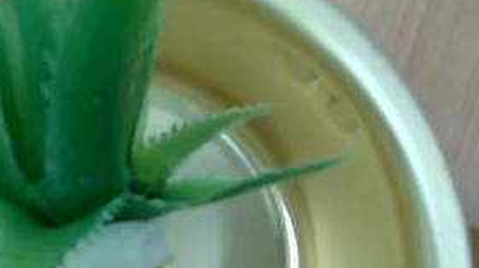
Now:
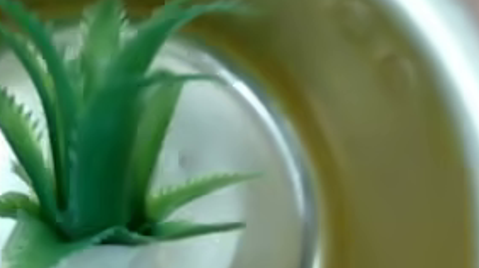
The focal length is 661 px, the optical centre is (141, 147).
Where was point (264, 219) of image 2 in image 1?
[244, 245]
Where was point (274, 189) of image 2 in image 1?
[252, 217]
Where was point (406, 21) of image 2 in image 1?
[343, 71]
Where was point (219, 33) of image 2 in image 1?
[197, 82]
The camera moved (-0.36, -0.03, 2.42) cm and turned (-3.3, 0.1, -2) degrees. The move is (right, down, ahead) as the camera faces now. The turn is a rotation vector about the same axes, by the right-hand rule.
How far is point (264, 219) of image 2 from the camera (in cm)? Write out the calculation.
Match in image 1: (244, 245)
Lens distortion: small
Without the rotation = (244, 245) rotated by (3.3, -0.1, 2) degrees = (239, 210)
Shift in x = 239 - 264 = -25 px
Pixels from centre = 239 - 141 = 98 px
Depth = (focal length * move right - pixels from centre * move ahead) / shift = (661 * (-0.36) - 98 * 2.42) / (-25) = (-237.96 - 237.16) / (-25) = -475.12 / (-25) = 19.0 cm
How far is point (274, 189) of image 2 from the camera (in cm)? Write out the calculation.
Match in image 1: (252, 217)
Lens distortion: small
Without the rotation = (252, 217) rotated by (3.3, -0.1, 2) degrees = (248, 182)
Shift in x = 248 - 274 = -26 px
Pixels from centre = 248 - 141 = 107 px
Depth = (focal length * move right - pixels from centre * move ahead) / shift = (661 * (-0.36) - 107 * 2.42) / (-26) = (-237.96 - 258.94) / (-26) = -496.9 / (-26) = 19.1 cm
